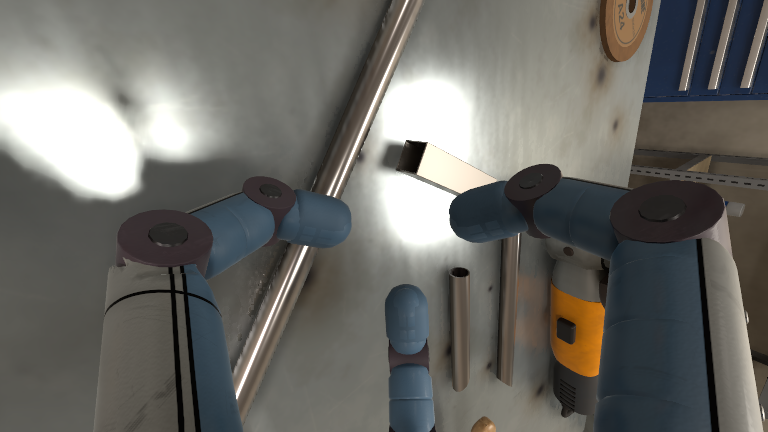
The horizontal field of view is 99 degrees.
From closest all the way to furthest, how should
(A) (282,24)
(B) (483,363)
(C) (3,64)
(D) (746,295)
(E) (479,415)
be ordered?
(C) (3,64), (A) (282,24), (B) (483,363), (E) (479,415), (D) (746,295)

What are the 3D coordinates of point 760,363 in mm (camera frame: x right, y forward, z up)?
(2093, 1828, -820)

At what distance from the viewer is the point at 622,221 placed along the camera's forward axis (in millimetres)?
68

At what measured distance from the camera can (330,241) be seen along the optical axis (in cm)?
11.0

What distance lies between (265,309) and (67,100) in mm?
113

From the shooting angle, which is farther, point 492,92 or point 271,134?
point 492,92

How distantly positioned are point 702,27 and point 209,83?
1947 mm

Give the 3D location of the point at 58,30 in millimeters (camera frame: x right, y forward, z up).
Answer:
(-108, 109, 62)

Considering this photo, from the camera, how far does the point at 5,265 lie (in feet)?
0.380

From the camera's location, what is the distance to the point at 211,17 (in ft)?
0.434

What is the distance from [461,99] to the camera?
0.222 m

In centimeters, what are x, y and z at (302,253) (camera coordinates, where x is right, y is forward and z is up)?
(-4.1, 16.4, -1.9)

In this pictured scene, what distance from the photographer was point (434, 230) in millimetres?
238

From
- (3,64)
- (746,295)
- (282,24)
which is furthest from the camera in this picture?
(746,295)

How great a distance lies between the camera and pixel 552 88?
27.9cm

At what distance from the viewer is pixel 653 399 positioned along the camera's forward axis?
0.148 feet

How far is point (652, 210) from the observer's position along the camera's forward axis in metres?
0.065

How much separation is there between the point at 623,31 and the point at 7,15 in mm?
422

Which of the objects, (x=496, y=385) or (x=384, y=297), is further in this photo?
(x=496, y=385)

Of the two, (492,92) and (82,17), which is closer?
(82,17)

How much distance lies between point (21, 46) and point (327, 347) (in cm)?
18.9

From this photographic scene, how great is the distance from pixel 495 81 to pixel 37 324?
0.907 feet

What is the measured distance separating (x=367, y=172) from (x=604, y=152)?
1.023 feet
